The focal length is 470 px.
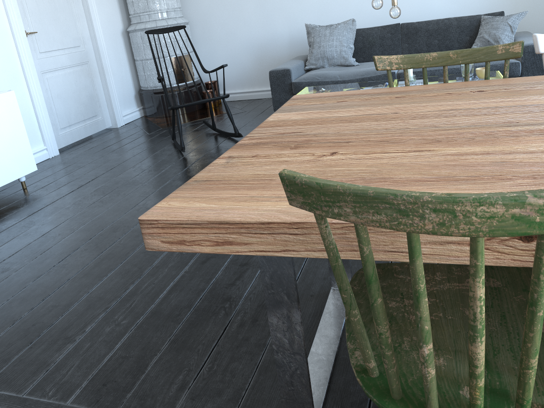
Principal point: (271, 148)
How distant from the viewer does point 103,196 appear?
10.2 feet

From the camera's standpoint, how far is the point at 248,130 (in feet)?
14.0

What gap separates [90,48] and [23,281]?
3.42 metres

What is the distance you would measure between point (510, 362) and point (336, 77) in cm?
368

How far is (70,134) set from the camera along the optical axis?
4.69m

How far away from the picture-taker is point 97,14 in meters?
5.02

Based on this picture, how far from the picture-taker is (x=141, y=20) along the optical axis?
17.3ft

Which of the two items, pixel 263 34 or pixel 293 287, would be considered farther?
pixel 263 34

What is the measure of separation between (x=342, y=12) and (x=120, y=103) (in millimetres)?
2713

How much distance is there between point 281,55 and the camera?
554 centimetres

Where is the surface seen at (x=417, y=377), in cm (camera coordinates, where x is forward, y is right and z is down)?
(74, 23, 36)

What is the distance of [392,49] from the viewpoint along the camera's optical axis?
15.5ft

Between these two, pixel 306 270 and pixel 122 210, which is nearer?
pixel 306 270

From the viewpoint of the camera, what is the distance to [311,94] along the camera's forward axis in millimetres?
1676

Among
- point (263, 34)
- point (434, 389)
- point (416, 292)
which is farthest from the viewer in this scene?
point (263, 34)

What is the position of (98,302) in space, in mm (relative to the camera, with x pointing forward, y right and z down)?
(1887, -700, 623)

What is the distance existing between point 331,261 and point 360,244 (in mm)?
73

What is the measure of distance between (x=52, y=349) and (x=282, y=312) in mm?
1022

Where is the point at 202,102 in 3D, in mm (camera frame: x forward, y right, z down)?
(3854, -571, -374)

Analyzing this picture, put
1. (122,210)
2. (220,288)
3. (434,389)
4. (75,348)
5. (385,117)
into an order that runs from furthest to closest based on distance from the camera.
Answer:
(122,210), (220,288), (75,348), (385,117), (434,389)

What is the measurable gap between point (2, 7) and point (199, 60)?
5.55ft

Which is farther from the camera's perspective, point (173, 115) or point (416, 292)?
point (173, 115)

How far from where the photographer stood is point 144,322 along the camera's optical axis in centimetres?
172
